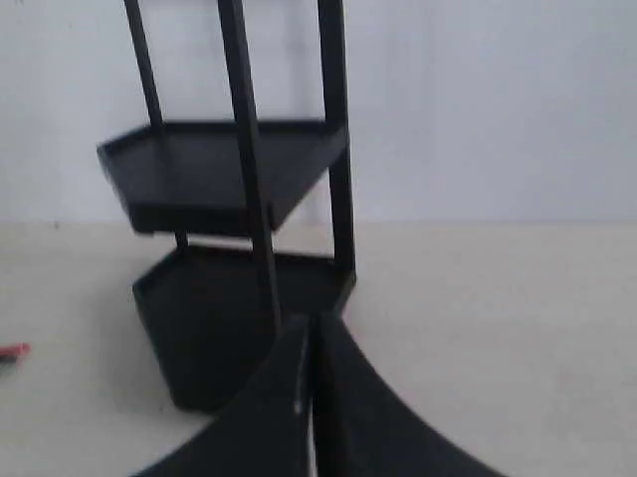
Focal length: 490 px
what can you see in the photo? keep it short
black tiered rack, small red object, dark gripper fingers, pale surface, white wall
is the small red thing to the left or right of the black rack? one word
left
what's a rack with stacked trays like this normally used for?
holding and organizing items
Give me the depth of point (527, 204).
65.9 cm
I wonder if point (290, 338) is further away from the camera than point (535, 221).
nope
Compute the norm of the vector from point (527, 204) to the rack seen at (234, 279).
39.7 cm
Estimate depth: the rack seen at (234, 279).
56.8 cm
